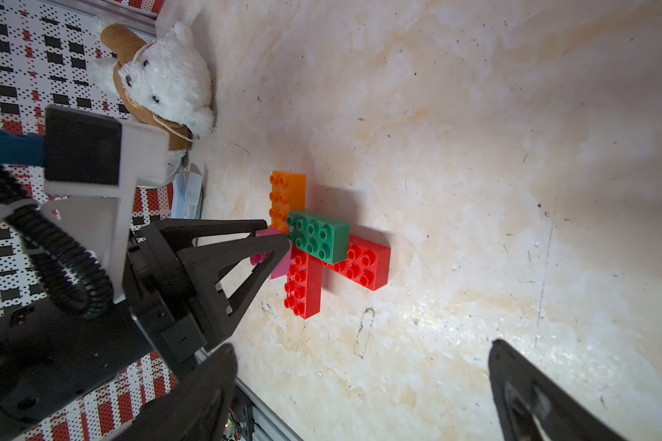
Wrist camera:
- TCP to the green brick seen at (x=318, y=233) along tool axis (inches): 5
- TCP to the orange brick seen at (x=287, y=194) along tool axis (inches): 7
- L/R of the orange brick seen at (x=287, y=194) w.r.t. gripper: left
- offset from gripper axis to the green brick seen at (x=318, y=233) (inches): left by 1, down by 1
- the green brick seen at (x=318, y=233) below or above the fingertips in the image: above
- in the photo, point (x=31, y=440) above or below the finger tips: below
